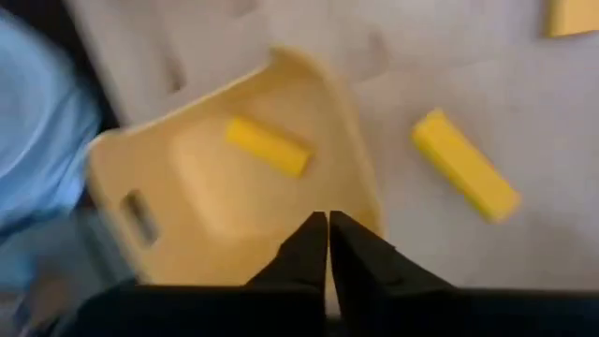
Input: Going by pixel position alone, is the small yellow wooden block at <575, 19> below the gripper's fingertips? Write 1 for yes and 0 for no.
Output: 0.
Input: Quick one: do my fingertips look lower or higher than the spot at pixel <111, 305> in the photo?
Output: In the photo, the fingertips appear higher than the spot at pixel <111, 305>.
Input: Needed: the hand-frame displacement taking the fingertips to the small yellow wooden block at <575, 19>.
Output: My fingers reach the small yellow wooden block at <575, 19> once I move 5.2 in right, 2.9 in up and 3.2 in forward.
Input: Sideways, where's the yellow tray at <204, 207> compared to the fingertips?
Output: The lateral move that lines the hand up with the yellow tray at <204, 207> is 4.2 in left.
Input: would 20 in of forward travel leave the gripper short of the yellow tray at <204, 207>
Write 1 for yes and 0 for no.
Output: 0
